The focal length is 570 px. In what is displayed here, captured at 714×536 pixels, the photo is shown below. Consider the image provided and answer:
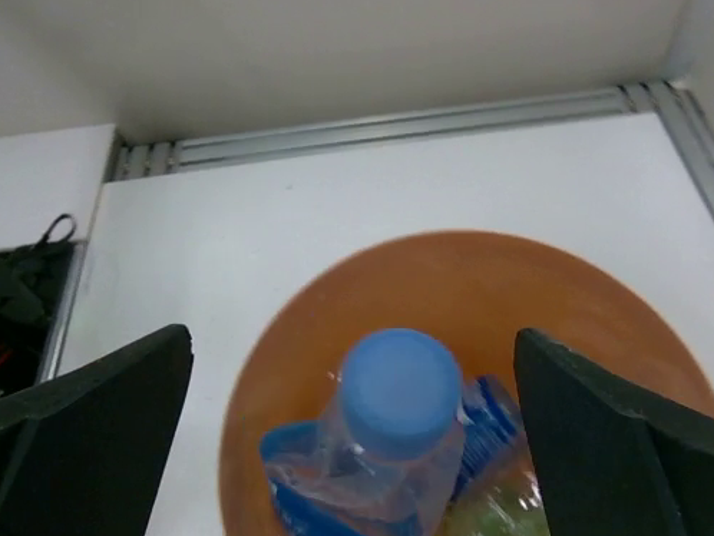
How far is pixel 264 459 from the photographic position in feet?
0.93

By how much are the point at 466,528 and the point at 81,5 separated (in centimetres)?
63.8

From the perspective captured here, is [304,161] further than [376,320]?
Yes

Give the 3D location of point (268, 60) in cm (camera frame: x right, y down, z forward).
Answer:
(-10.7, -25.1, 68.4)

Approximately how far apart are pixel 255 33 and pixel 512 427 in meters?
0.52

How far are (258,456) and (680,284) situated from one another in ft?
1.52

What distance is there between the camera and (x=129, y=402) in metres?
0.12

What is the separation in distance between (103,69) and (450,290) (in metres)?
0.56

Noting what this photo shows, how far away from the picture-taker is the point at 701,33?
0.66m

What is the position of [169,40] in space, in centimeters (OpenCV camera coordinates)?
(-21.7, -26.4, 65.5)

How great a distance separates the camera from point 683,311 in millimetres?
533

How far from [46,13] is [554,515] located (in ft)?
2.34

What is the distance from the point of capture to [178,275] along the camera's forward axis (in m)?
0.62

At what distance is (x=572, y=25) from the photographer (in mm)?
664

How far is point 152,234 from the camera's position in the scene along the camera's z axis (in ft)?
2.16

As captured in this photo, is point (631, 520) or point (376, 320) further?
point (376, 320)

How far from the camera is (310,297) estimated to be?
315 millimetres

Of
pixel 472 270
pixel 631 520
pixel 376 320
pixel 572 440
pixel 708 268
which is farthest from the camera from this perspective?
pixel 708 268

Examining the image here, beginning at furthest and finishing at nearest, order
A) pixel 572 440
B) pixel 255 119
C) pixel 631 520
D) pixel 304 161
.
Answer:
pixel 255 119
pixel 304 161
pixel 572 440
pixel 631 520

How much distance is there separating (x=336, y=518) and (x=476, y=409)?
0.14 m

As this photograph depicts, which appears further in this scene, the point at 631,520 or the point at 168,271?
the point at 168,271

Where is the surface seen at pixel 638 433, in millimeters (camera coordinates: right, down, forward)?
(40, 24, 79)

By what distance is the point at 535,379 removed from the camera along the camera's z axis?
130 millimetres
